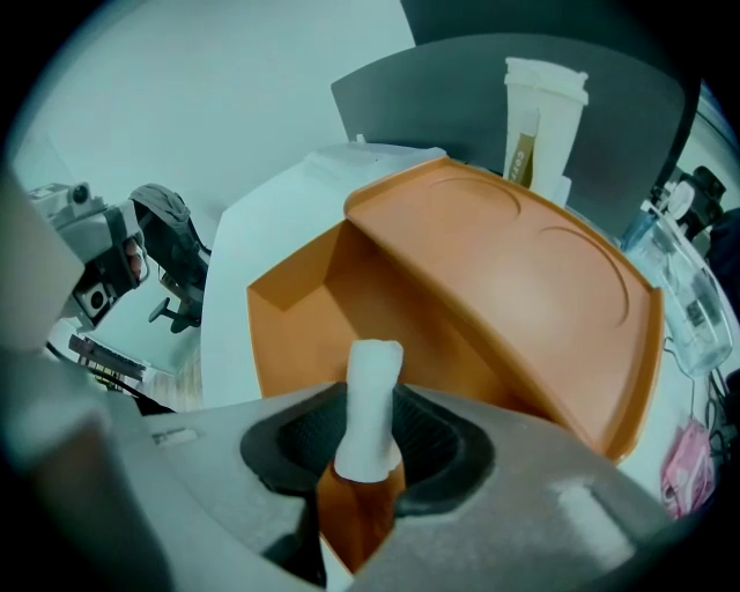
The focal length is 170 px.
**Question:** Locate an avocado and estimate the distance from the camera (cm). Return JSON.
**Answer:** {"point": null, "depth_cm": null}

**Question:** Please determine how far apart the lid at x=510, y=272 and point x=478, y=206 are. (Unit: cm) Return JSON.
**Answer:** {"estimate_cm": 6.7}

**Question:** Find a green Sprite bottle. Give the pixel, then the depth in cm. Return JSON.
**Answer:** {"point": null, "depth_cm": null}

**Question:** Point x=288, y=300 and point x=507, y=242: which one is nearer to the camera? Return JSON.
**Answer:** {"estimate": "point x=507, y=242"}

